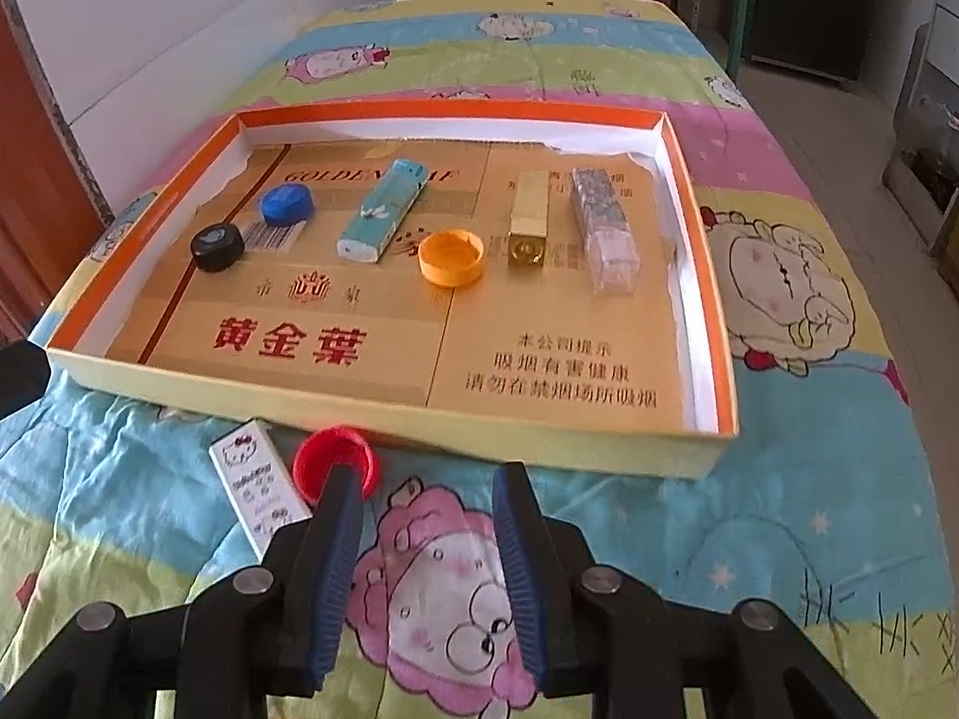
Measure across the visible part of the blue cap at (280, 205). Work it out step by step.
True span ≈ 3.1 cm
Edge pixels: (260, 212), (311, 196)
Span in pixels = sqrt((311 - 260)^2 + (212 - 196)^2) = 53 px
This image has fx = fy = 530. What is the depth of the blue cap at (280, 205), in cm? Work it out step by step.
Distance = focal length * true span / span in pixels = 530 * 3.1 / 53 = 31.0 cm
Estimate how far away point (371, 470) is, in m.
0.184
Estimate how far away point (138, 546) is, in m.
0.180
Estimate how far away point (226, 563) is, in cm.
17.6
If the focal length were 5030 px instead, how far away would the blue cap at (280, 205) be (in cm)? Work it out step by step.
Distance = focal length * true span / span in pixels = 5030 * 3.1 / 53 = 294.2 cm
